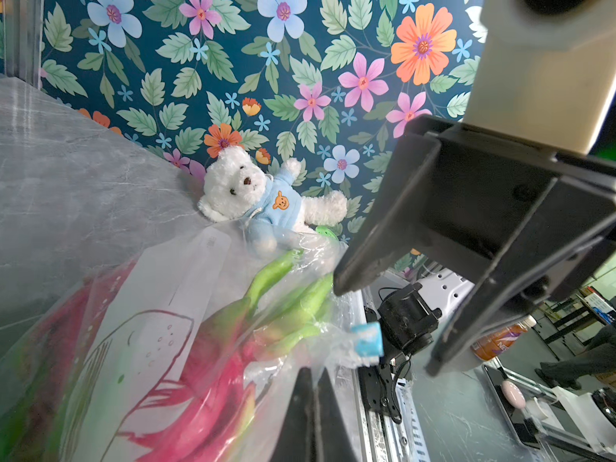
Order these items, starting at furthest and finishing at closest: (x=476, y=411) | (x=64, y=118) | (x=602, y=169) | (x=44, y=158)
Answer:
(x=476, y=411)
(x=64, y=118)
(x=44, y=158)
(x=602, y=169)

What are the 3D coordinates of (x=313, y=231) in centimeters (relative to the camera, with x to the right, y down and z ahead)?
(1.3, 0.1, 57.8)

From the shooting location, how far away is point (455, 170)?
11.3 centimetres

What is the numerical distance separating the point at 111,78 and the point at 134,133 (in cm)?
10.2

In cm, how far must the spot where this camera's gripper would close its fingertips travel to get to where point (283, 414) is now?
8.2

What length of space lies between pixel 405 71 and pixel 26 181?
0.657 m

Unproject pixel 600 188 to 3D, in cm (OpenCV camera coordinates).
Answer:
(9.5, -1.3, 8.0)

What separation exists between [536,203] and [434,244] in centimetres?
5.7

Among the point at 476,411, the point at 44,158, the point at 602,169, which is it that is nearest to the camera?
the point at 602,169

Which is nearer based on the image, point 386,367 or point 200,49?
point 386,367

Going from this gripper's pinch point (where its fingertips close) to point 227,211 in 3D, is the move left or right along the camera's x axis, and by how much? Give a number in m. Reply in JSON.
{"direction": "left", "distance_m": 0.160}

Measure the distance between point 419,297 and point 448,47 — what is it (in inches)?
18.40

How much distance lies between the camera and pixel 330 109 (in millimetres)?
572

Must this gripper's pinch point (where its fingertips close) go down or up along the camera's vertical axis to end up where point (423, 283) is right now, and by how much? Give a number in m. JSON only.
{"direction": "down", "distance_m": 0.030}

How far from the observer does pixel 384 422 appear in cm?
39.7

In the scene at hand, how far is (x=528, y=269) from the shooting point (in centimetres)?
8.0

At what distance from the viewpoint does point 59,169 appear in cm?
40.4

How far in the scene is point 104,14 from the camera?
483 millimetres

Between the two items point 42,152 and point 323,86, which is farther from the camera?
point 323,86

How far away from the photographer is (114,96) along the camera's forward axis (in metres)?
0.559

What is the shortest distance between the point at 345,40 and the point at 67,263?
0.560 meters

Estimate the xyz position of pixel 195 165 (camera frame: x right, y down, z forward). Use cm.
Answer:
(-27.3, -14.9, 64.1)

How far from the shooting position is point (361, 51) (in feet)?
1.682

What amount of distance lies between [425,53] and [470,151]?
21.16 inches

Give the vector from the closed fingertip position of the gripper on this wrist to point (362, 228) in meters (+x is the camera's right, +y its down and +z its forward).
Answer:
(0.023, -0.052, 0.034)

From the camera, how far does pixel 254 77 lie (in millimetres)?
538

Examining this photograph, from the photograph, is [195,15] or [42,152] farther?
[195,15]
